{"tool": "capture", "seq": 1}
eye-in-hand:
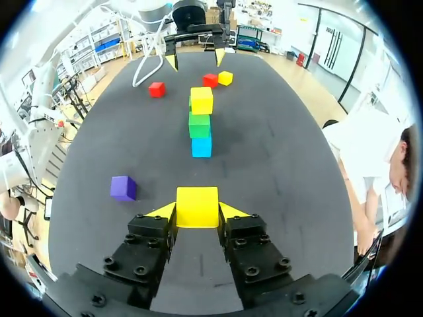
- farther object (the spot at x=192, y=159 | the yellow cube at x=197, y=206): the spot at x=192, y=159
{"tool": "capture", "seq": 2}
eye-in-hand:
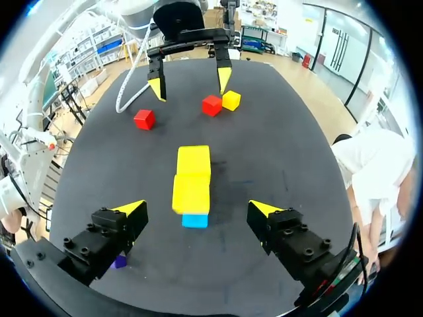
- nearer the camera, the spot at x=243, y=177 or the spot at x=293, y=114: the spot at x=243, y=177
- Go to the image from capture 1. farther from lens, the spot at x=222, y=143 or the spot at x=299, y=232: the spot at x=222, y=143
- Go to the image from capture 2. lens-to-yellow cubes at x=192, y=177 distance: 119 mm
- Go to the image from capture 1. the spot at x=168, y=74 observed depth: 400 mm
